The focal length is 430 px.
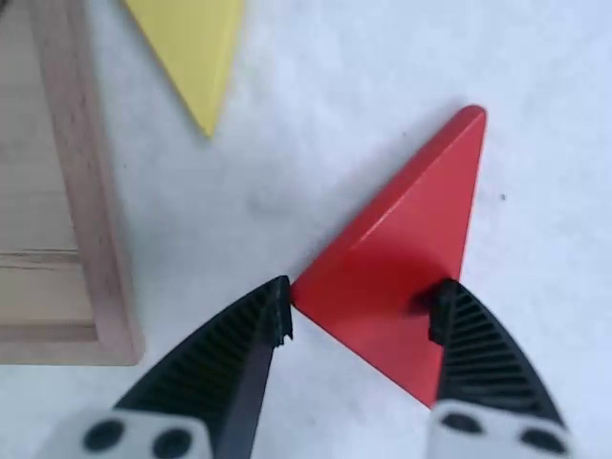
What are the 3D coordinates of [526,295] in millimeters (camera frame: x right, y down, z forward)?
(64, 20, 132)

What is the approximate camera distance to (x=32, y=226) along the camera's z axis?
127 mm

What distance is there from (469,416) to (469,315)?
0.117ft

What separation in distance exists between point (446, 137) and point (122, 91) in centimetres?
8.5

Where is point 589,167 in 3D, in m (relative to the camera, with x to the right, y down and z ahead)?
(0.074, -0.017, 0.117)

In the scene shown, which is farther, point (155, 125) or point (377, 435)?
point (377, 435)

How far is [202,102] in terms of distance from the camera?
4.22 inches

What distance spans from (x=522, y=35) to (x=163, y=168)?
9.9 cm

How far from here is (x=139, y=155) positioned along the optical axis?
12.0 cm

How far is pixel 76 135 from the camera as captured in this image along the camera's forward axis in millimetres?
110

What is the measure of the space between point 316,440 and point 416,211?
0.10 meters

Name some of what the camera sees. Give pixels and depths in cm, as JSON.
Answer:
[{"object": "red triangle", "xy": [402, 249], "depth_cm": 11.7}]

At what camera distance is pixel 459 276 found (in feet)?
0.41

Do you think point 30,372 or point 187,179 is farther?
point 30,372

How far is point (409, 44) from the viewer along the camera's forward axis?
0.11 meters

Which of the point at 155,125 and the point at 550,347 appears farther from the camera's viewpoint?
the point at 550,347

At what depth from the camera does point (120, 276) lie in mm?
126

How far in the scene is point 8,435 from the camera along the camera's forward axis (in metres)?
0.16
